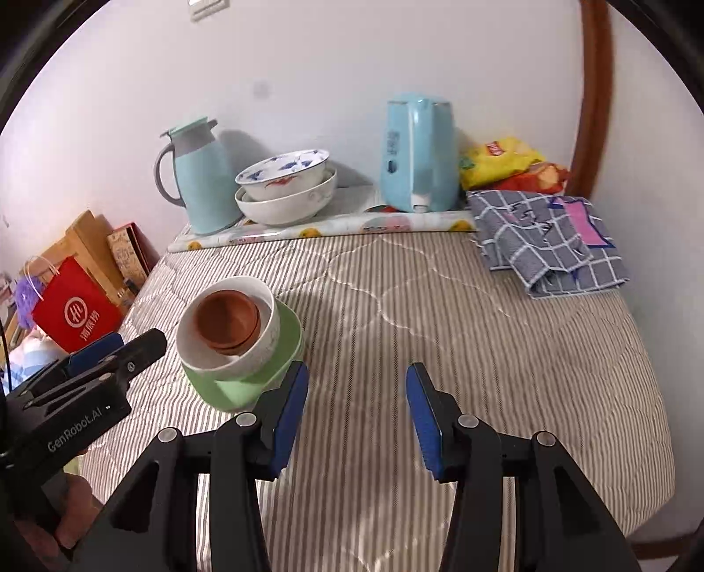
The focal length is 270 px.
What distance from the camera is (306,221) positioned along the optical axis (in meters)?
0.46

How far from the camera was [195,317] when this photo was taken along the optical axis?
0.25m

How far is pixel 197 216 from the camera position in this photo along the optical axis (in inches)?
18.51

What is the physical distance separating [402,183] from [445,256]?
0.468 ft

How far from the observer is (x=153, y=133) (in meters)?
0.43

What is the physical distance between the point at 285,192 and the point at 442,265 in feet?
0.89

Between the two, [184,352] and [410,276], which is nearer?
[184,352]

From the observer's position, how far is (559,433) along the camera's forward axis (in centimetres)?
20.1

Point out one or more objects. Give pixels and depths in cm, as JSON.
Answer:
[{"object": "folded checked cloth", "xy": [549, 242], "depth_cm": 33.3}, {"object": "light blue kettle", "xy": [418, 154], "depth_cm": 32.2}]

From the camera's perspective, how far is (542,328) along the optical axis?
0.29 m

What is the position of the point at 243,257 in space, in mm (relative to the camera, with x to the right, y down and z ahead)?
(-198, -75, 438)

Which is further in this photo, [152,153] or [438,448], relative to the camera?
[152,153]

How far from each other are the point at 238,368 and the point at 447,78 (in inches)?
23.28

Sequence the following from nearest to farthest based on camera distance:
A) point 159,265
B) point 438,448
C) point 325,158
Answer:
point 438,448 → point 325,158 → point 159,265

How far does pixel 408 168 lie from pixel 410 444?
0.38 meters

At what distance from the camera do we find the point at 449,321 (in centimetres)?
31.2

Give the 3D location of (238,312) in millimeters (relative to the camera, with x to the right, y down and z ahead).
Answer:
(-132, 13, 279)

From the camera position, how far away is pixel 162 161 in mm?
493
